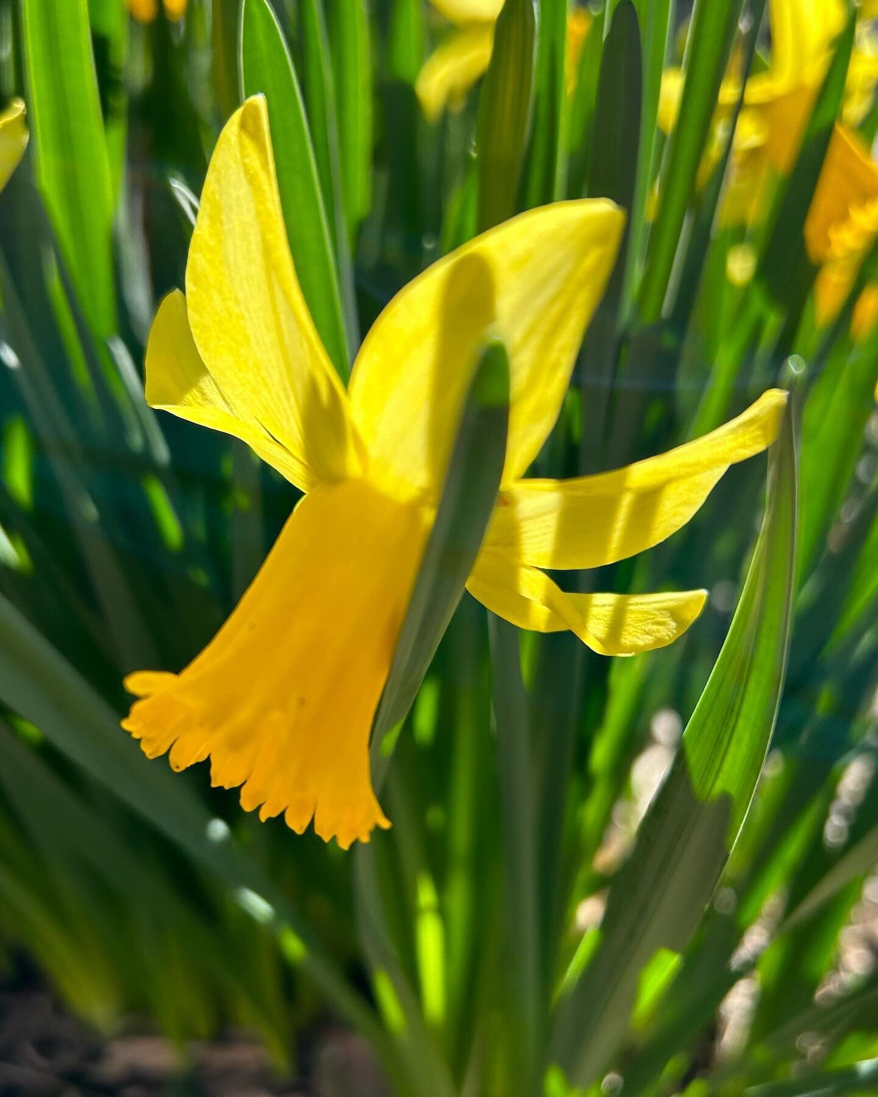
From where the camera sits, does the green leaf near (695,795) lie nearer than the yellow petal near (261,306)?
no
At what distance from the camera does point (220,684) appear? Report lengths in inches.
Looks like 5.6 inches.
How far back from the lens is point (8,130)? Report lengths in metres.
Roughly 0.142 metres from the viewpoint.
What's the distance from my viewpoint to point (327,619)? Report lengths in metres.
Close to 0.140 metres.
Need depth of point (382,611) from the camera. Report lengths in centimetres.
I'd estimate 14.1 centimetres.
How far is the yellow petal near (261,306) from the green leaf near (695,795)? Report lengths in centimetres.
Approximately 6.9 centimetres.
